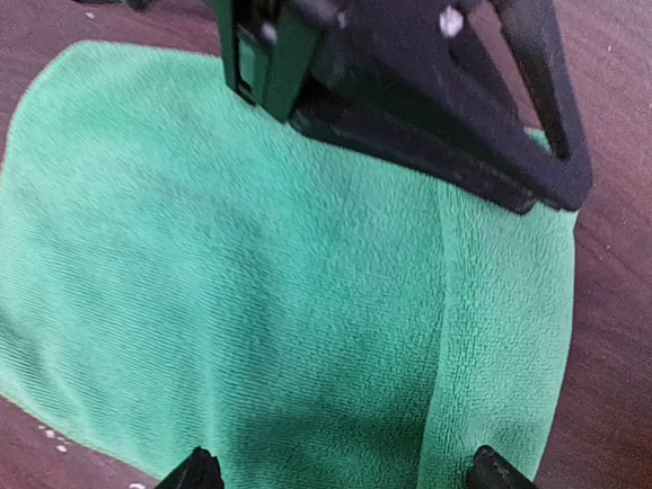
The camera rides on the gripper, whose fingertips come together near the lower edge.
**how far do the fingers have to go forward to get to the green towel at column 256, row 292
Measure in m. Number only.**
0.038

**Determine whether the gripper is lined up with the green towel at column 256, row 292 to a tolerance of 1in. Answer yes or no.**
no

